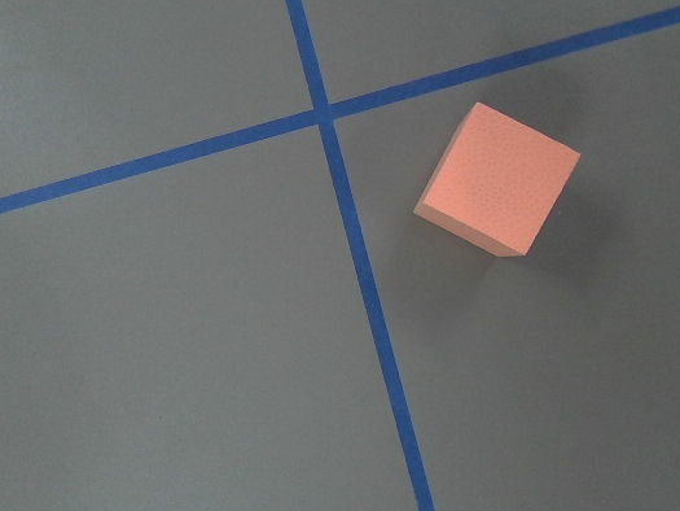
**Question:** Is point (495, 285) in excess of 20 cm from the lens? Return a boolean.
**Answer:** true

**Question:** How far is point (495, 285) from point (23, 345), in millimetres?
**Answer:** 310 mm

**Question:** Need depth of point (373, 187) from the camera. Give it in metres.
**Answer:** 0.39 m

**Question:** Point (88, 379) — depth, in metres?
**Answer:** 0.39 m

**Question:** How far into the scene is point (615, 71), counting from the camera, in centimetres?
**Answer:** 38 cm

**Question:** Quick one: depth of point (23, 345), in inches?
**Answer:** 15 in

